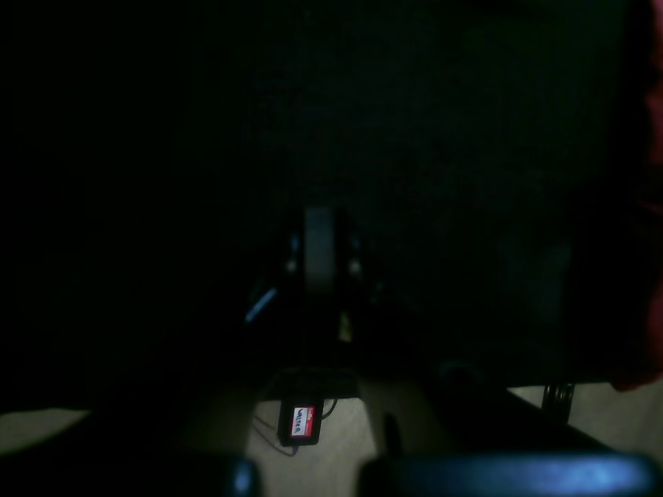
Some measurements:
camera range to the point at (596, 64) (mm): 213
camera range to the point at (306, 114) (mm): 159
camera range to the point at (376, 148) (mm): 172
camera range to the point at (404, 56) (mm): 172
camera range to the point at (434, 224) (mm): 187
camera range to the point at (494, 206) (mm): 199
